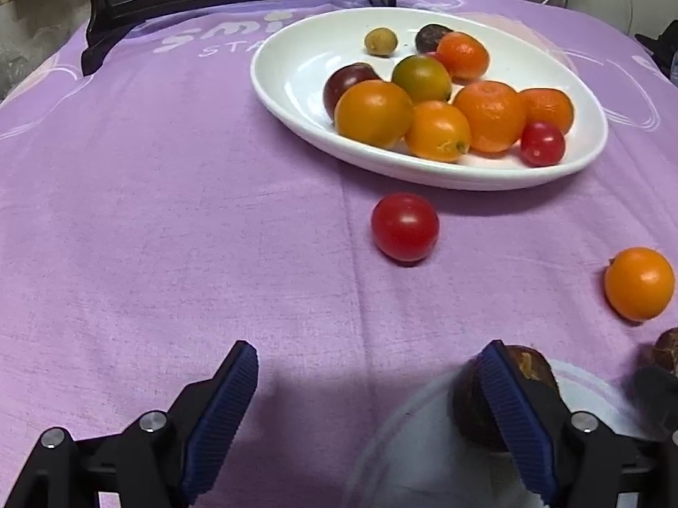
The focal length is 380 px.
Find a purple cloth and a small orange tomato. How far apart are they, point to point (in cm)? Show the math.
Purple cloth: pixel (131, 218), depth ≈ 17.4 cm
Small orange tomato: pixel (439, 136), depth ≈ 17.9 cm
Gap across the image ≈ 16.9 cm
Depth gap = 17.9 − 17.4 = 0.5 cm
Straight-line distance = √(gap across the image² + depth gap²) = √(16.9² + 0.5²) = 16.9 cm
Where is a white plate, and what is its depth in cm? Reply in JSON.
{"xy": [293, 64], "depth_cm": 25.5}
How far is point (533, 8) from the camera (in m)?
0.427
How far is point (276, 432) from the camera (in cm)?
12.3
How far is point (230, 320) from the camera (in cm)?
14.7
